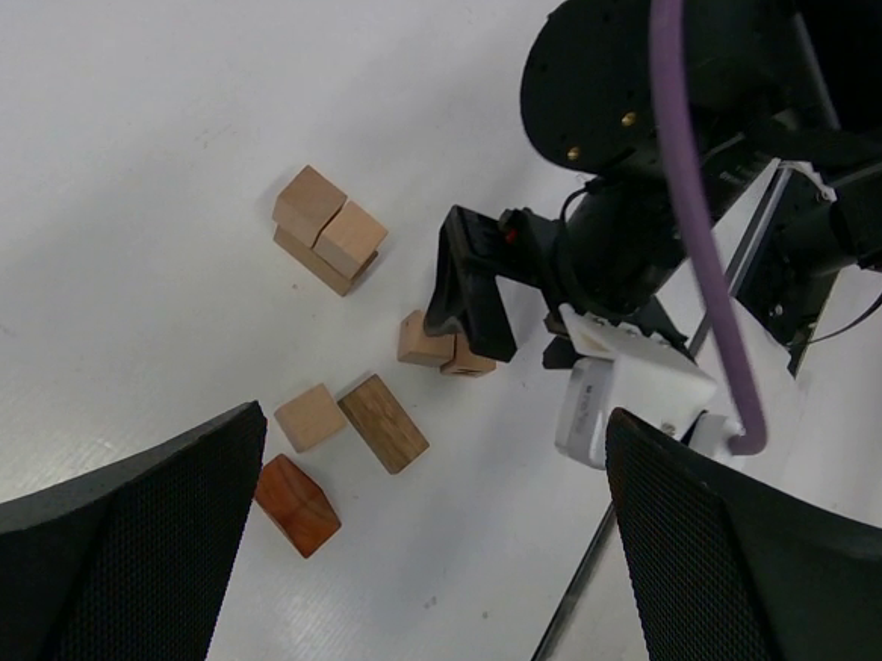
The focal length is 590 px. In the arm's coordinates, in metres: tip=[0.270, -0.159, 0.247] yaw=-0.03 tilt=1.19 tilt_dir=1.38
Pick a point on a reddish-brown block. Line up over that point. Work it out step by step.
Reddish-brown block: at (295, 504)
Where the gripper would land: (302, 471)
Offset right in the image ≈ -0.003 m
Offset up in the image ≈ -0.019 m
Image right, in the arm's axes = (cos(yaw), sin(yaw)) = (cos(-0.03), sin(-0.03)) = (1.000, -0.030)
Image up, in the arm's axes = (-sin(yaw), cos(yaw)) = (0.030, 1.000)
Move = offset right × image right + offset up × image up = -0.003 × (1.000, -0.030) + (-0.019) × (0.030, 1.000) = (-0.004, -0.019) m
New position = tip + move = (0.270, -0.159) + (-0.004, -0.019) = (0.266, -0.178) m
Distance to move = √((-0.004)² + (-0.019)²) = 0.019 m
Lined up before the move (within 0.02 m)? 0.019 < 0.02, so yes
